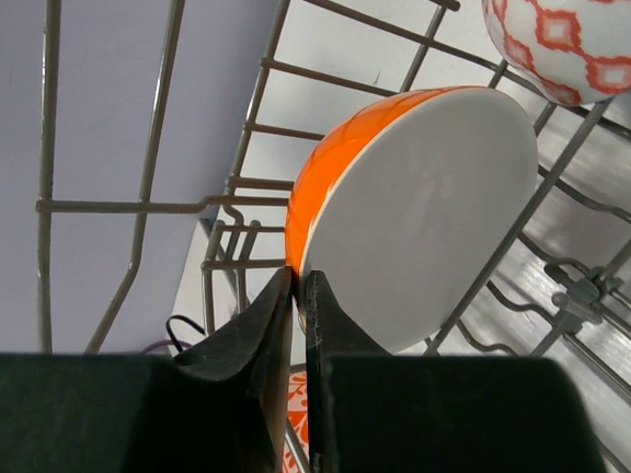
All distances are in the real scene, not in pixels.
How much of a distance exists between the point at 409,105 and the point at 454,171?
0.04 metres

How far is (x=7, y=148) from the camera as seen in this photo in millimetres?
499

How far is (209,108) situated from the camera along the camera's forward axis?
1.925ft

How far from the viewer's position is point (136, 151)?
1.890 feet

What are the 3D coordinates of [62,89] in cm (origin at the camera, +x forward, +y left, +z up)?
(49.2, 29.3, 17.1)

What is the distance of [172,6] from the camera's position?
0.474ft

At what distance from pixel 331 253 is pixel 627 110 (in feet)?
0.55

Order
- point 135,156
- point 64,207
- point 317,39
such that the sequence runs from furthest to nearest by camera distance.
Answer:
point 135,156
point 317,39
point 64,207

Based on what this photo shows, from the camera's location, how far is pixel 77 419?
31 mm

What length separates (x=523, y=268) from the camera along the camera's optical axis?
0.24 metres

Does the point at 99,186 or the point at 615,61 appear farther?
the point at 99,186

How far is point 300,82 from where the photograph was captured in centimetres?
45.4

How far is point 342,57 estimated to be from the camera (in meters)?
0.40

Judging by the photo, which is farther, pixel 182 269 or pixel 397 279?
pixel 182 269

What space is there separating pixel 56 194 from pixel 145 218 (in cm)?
45.8

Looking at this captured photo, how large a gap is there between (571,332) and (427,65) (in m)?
0.21

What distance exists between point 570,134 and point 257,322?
207 mm

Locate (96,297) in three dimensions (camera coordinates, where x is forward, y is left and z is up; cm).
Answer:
(68.5, 34.8, -9.7)

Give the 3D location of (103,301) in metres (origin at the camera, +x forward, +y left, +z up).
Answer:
(0.698, 0.344, -0.106)

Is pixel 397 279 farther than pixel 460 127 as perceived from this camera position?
Yes

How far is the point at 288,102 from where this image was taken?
476mm

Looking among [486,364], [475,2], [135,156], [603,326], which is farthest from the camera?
[135,156]

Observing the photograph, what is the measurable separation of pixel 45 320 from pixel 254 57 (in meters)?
0.49
